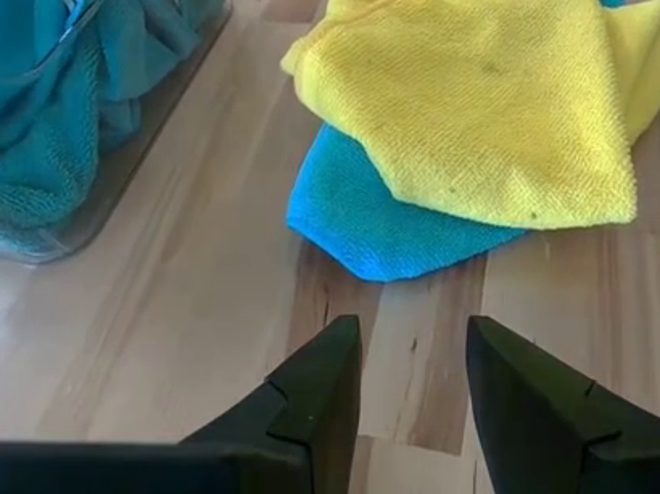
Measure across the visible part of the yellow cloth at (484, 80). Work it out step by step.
True span ≈ 16.8 cm
Endpoints: (311, 32), (646, 125)
Span in pixels = √((646 - 311)² + (125 - 32)²) = 348 px
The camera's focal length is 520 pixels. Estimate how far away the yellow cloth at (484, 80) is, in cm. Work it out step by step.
Depth = focal length · true span / span in pixels = 520 · 16.8 / 348 = 25.1 cm
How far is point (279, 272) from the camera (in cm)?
24.6
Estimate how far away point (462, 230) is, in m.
0.226
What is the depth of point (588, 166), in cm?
21.0
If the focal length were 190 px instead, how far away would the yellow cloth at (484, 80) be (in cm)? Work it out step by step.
Depth = focal length · true span / span in pixels = 190 · 16.8 / 348 = 9.2 cm
